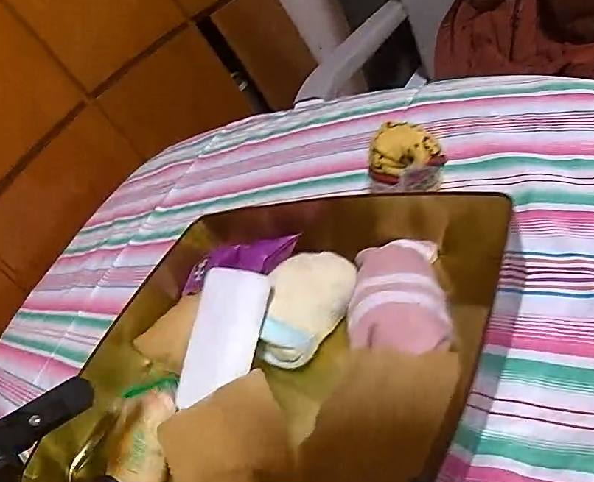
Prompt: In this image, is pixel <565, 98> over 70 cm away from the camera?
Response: no

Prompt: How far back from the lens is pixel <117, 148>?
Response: 93.2 cm

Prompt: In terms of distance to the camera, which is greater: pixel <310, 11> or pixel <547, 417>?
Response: pixel <310, 11>

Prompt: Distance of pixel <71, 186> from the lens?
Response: 84.7 cm

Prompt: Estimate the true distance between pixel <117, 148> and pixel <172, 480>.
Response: 83.7 cm

